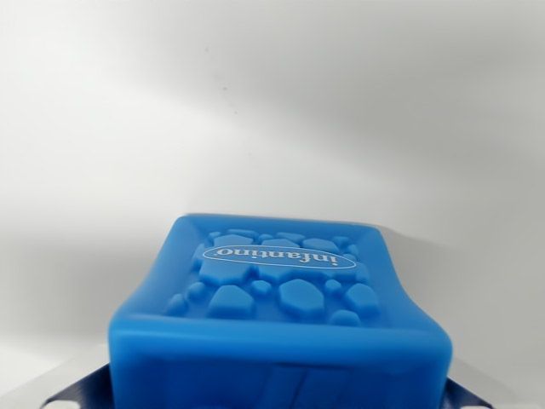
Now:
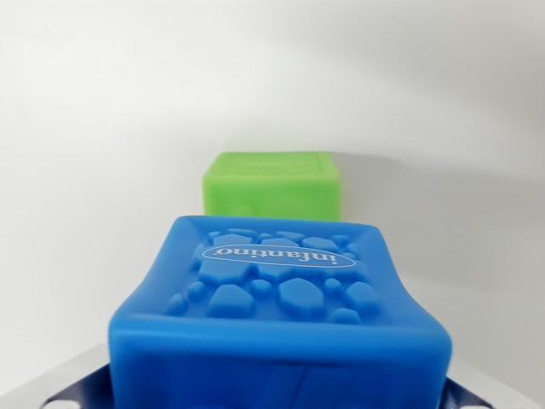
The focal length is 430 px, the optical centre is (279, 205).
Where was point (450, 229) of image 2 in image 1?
out of view
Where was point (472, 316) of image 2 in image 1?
out of view
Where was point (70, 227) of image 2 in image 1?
out of view
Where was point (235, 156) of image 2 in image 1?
out of view
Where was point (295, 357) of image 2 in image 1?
moved
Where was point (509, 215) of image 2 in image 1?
out of view
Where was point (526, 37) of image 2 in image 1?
out of view
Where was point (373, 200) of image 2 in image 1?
out of view
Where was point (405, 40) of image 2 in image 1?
out of view
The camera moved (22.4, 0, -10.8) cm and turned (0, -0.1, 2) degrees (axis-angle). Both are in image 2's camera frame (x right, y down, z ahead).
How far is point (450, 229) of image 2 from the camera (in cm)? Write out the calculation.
Match in image 1: out of view, so can't triangulate
Depth ~ 22.4 cm
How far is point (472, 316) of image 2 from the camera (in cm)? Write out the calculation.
Match in image 1: out of view, so can't triangulate
Depth ~ 23.7 cm
